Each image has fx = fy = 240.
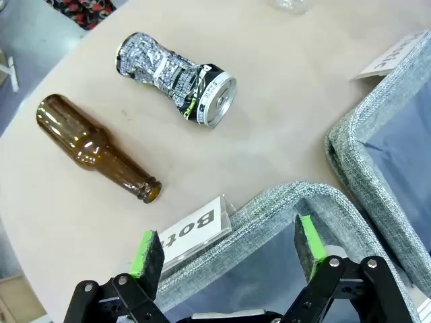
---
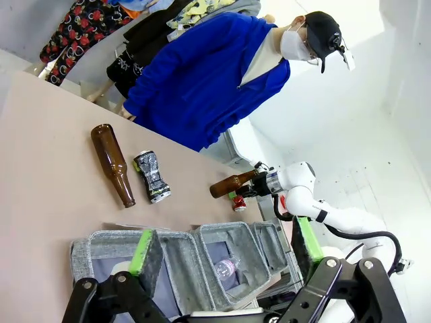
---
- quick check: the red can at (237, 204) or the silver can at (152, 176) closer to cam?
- Between the red can at (237, 204) and the silver can at (152, 176), the lens is nearest to the silver can.
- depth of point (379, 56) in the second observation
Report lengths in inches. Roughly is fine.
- Relative to the camera, point (379, 56) in the second observation sits at a depth of 75 inches.
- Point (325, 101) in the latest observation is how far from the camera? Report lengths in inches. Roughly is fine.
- The distance between the camera and point (325, 101) in the latest observation comes out to 99 inches.
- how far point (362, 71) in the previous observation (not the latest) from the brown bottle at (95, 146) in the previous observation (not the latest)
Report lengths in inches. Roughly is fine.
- In the real scene, point (362, 71) in the previous observation (not the latest) and the brown bottle at (95, 146) in the previous observation (not the latest) are separated by 12 inches, point to point.
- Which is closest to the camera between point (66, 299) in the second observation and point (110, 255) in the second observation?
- Out of point (66, 299) in the second observation and point (110, 255) in the second observation, closest to the camera is point (66, 299) in the second observation.
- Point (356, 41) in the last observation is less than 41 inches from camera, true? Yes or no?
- no
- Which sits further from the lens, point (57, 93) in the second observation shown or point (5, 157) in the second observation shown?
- For point (5, 157) in the second observation shown versus point (57, 93) in the second observation shown, the deeper object is point (57, 93) in the second observation shown.
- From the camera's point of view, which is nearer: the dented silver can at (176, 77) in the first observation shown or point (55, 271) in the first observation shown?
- Looking at the dented silver can at (176, 77) in the first observation shown and point (55, 271) in the first observation shown, what sits nearer the lens is the dented silver can at (176, 77) in the first observation shown.
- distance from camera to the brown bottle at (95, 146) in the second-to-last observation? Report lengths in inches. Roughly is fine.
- The distance between the lens and the brown bottle at (95, 146) in the second-to-last observation is 9 inches.
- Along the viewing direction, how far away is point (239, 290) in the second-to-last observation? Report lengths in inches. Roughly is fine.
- Point (239, 290) in the second-to-last observation appears at a camera distance of 9 inches.
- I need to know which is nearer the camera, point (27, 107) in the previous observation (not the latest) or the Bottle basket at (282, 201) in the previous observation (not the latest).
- Of the two, point (27, 107) in the previous observation (not the latest) and the Bottle basket at (282, 201) in the previous observation (not the latest), the one nearest the camera is the Bottle basket at (282, 201) in the previous observation (not the latest).
